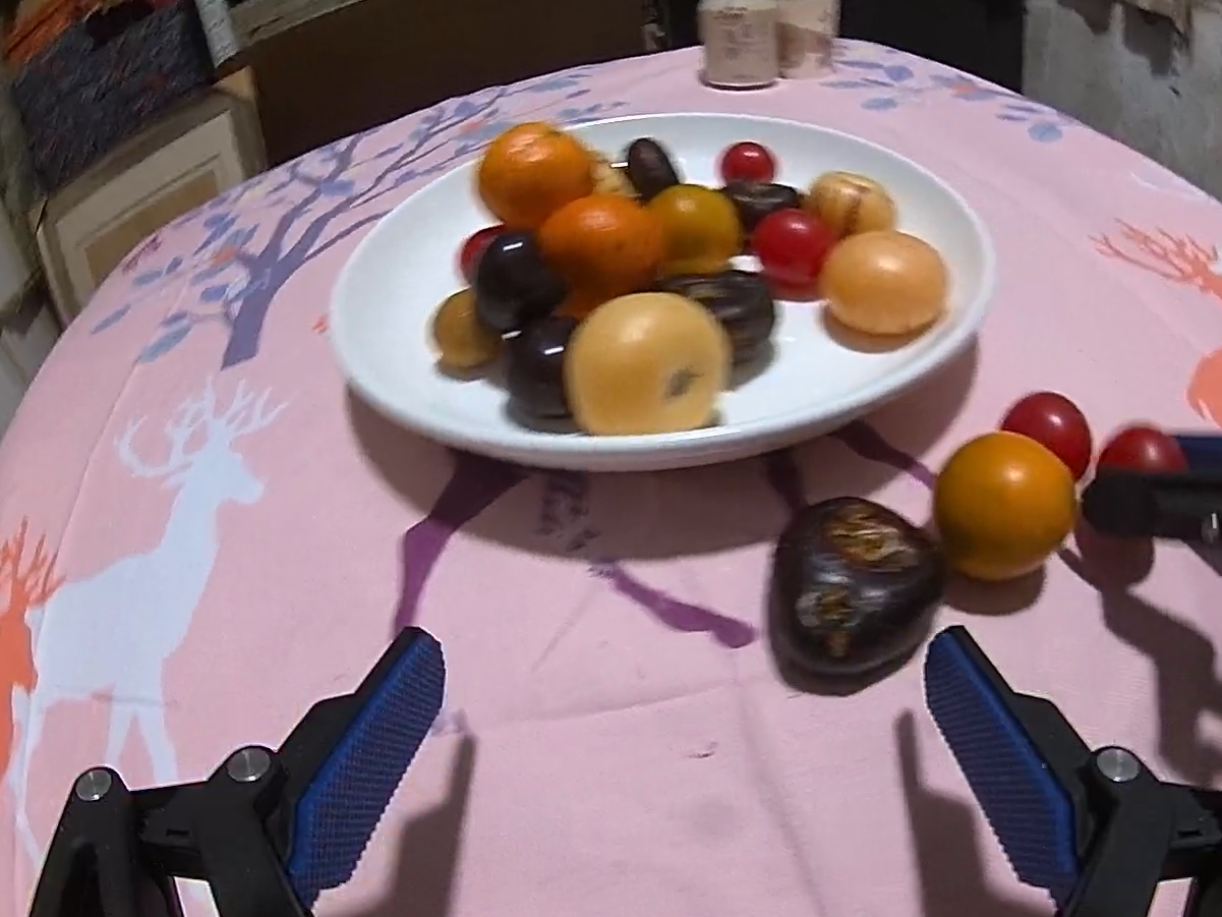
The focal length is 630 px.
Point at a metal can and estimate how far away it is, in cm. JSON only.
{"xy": [734, 16], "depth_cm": 41.4}
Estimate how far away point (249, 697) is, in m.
0.14
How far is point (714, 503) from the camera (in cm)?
17.5
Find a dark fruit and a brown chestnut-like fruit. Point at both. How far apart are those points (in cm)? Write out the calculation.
Dark fruit: at (514, 283), depth ≈ 17.9 cm
Brown chestnut-like fruit: at (740, 301), depth ≈ 18.7 cm
Offset in the image plane ≈ 6.9 cm
Depth offset = 18.7 - 17.9 = 0.8 cm
Distance = √(offset in the image plane² + depth offset²) = √(6.9² + 0.8²) = 6.9 cm
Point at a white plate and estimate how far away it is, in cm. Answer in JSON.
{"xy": [395, 343], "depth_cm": 21.1}
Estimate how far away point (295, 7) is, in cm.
83.2
